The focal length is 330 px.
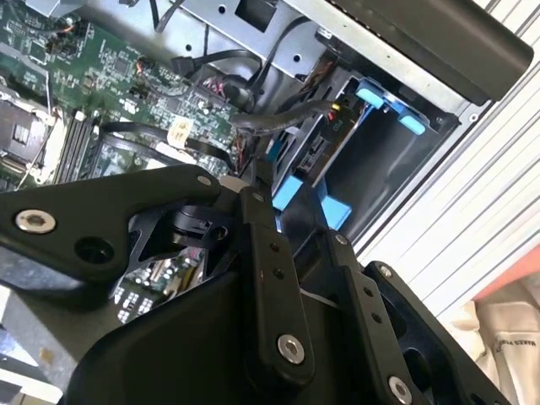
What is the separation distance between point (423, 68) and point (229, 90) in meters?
0.20

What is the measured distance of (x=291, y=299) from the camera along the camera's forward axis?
0.08 m

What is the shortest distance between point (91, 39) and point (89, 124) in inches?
3.13

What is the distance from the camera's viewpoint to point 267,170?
5.55 inches

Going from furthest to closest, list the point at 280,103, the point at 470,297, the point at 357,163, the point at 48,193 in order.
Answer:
the point at 470,297 > the point at 280,103 > the point at 357,163 > the point at 48,193

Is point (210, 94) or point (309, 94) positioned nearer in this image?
point (309, 94)

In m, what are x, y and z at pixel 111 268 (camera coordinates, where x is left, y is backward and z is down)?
(0.031, -0.065, 0.013)

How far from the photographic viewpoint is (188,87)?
32.8 centimetres

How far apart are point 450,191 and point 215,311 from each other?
39.4 centimetres

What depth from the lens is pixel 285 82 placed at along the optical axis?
13.17 inches

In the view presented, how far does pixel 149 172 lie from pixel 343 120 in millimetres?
134

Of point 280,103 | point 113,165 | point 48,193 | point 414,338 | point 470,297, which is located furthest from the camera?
point 470,297

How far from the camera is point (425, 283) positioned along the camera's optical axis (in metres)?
0.46

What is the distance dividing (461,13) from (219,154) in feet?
0.53

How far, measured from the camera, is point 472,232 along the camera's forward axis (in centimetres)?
41.7

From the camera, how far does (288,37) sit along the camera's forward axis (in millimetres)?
234

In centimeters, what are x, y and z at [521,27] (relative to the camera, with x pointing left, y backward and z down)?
(-23.6, -31.0, -16.3)

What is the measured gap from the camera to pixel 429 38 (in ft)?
0.55

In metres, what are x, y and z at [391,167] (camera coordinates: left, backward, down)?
(-0.091, -0.249, -0.026)

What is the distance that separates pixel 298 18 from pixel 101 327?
0.729 feet

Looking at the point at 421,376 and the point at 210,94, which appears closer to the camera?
the point at 421,376

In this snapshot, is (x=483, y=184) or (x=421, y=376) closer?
(x=421, y=376)

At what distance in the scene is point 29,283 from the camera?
62 millimetres
